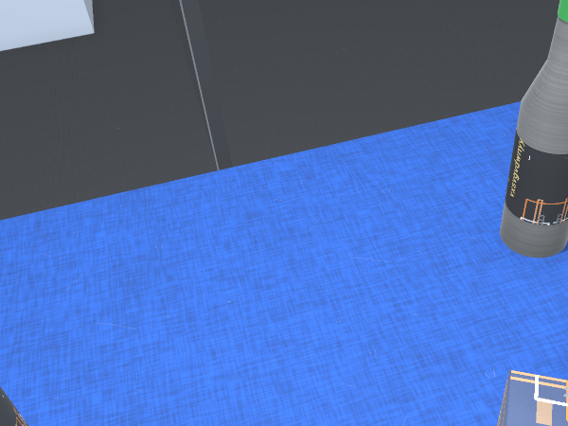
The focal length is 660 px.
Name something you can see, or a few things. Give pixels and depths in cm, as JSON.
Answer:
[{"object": "bottle", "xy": [556, 130], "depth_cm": 48.6}]

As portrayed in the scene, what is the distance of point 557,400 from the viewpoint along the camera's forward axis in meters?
0.280

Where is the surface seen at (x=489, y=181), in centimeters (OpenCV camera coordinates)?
(20.8, -3.2, 65.8)

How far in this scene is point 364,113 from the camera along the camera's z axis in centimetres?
215.2

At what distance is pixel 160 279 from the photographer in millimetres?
606

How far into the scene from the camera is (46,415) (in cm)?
51.2

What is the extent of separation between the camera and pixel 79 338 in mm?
565

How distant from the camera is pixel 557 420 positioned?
0.273m

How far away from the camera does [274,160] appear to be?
721 mm

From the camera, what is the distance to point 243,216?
2.159ft
